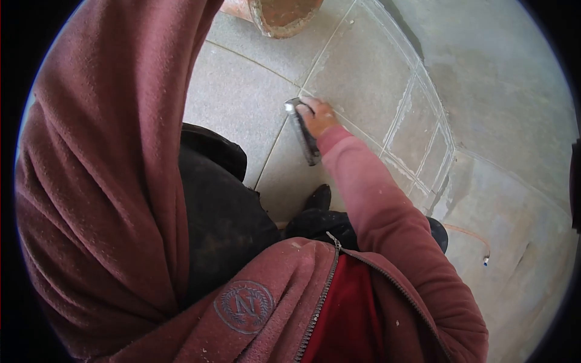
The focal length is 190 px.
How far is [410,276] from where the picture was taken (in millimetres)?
168

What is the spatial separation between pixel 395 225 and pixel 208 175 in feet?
0.80

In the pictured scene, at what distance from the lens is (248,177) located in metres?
0.45

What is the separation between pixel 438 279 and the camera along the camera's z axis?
141 millimetres

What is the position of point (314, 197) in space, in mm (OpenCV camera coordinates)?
(44, 38, 567)

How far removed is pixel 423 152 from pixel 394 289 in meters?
0.94

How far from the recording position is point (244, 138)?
401mm

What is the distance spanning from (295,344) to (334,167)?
0.29m

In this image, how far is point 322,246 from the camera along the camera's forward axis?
0.674 feet

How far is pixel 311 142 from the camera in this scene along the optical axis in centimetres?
41.5

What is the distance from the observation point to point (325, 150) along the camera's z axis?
1.166ft

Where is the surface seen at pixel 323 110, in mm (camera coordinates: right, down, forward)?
(47, -148, 346)

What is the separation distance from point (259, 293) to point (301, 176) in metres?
0.43

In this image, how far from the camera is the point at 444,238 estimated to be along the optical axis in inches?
11.31

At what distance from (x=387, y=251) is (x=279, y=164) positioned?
33.2cm

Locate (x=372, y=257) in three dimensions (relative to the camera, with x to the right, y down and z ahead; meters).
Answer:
(0.081, 0.080, 0.187)

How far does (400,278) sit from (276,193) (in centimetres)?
40.2

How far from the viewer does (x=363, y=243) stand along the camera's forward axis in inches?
10.77
